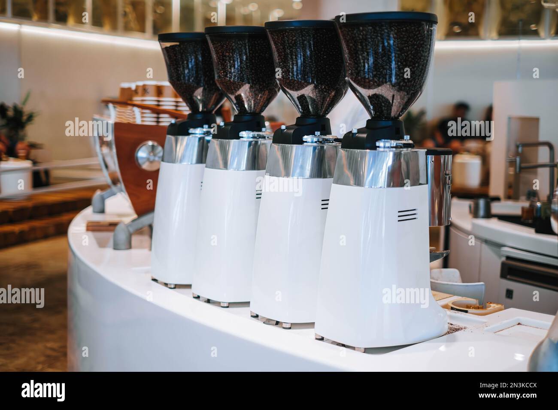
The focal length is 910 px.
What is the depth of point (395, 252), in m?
1.739
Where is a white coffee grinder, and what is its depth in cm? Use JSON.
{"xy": [381, 193], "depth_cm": 171.9}
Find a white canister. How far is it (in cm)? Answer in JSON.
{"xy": [466, 170], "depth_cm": 476.4}
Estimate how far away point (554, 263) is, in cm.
321.4
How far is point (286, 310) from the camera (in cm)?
188.6
